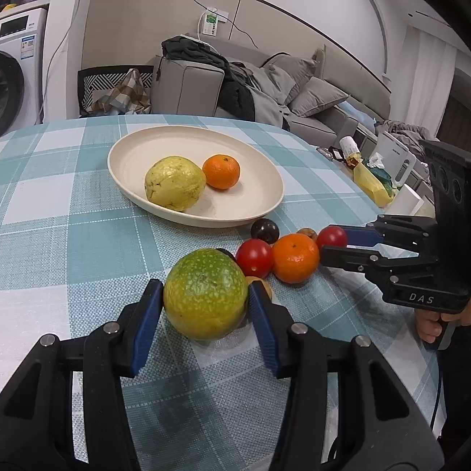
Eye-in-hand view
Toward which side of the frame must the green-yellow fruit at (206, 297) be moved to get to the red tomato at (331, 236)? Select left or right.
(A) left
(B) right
(B) right

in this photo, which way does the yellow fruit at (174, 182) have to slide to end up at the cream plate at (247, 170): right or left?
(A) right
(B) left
(A) right

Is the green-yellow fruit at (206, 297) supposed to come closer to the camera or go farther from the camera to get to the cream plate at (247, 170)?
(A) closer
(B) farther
(B) farther

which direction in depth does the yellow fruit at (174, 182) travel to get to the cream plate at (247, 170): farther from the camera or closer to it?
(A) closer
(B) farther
(B) farther

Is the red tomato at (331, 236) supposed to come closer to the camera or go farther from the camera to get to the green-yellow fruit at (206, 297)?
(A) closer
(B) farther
(A) closer

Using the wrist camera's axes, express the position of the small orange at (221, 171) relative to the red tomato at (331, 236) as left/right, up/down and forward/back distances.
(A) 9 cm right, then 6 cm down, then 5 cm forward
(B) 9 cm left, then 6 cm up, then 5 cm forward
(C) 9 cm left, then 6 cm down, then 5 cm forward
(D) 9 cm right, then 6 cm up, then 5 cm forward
(B) 9 cm left, then 6 cm up, then 5 cm forward

